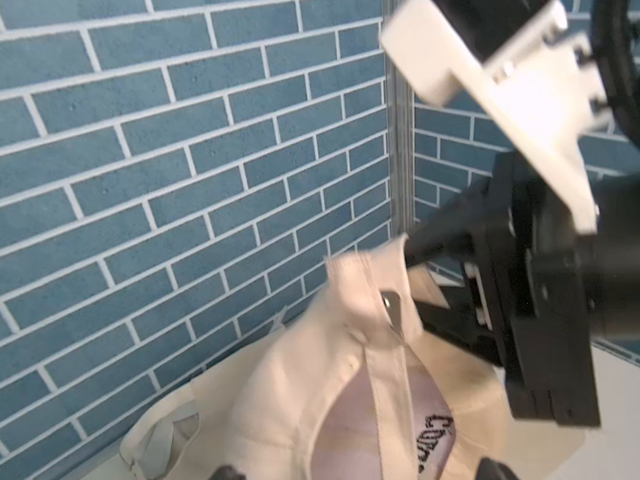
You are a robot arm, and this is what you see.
[INFO] depth of the point at (356, 320): 16.1 cm
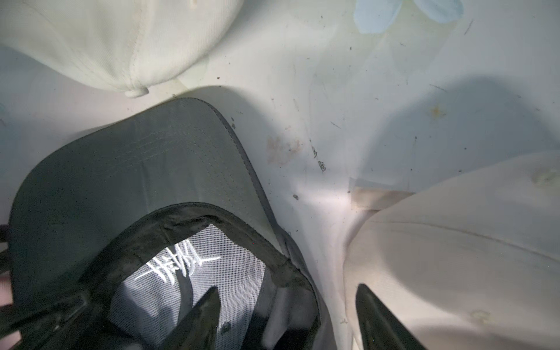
[INFO] depth of the point at (209, 332): 8.0 cm
